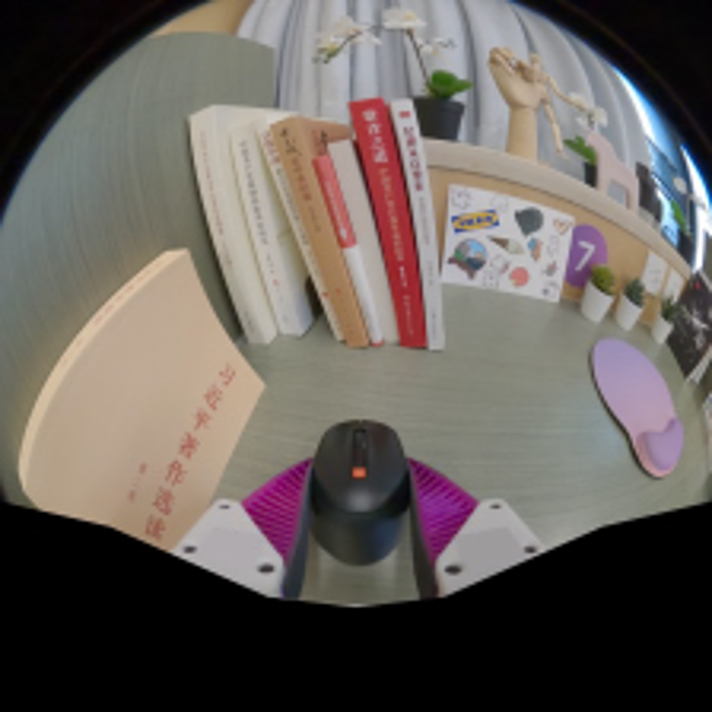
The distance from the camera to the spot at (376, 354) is 0.291 meters.
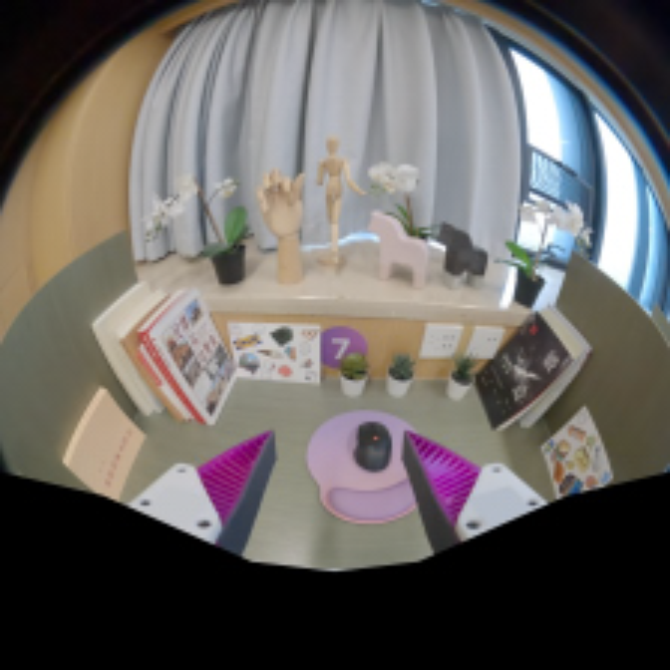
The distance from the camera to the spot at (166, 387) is 0.438 meters.
